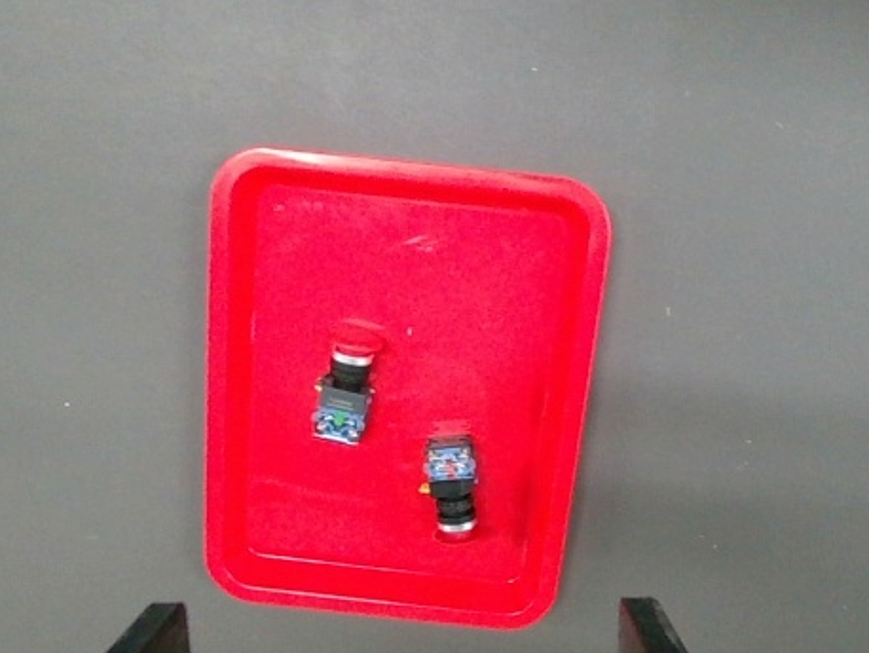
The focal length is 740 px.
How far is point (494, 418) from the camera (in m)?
0.538
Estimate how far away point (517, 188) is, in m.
0.477
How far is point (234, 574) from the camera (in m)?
0.556
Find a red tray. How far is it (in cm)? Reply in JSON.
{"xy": [467, 268], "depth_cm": 51.1}
